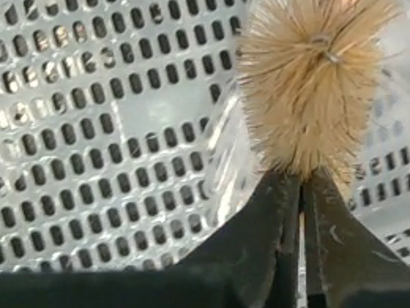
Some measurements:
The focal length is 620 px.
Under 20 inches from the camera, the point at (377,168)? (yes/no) Yes.
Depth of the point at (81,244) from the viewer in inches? 13.0 inches.
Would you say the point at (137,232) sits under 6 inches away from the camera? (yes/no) No.
